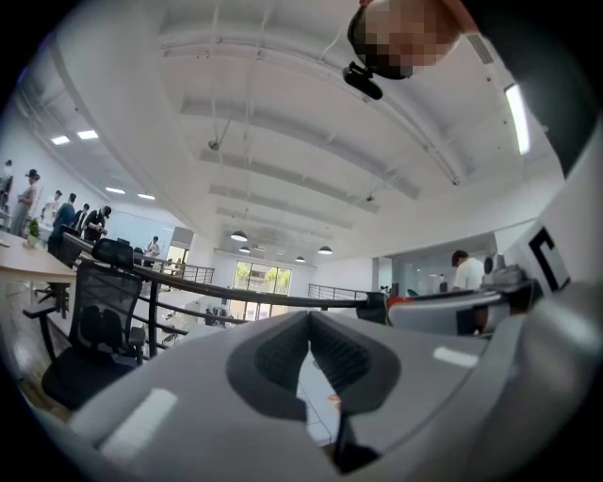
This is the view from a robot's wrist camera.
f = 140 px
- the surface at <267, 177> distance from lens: 3.65m.
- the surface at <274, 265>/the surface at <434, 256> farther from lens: The surface at <274, 265>.
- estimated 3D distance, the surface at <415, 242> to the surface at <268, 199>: 4.81m.
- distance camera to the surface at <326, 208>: 4.90m.
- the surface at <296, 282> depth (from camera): 7.28m.
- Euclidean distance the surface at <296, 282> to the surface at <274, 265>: 1.48m.
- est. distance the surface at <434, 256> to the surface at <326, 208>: 4.27m.
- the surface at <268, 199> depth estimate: 4.72m.
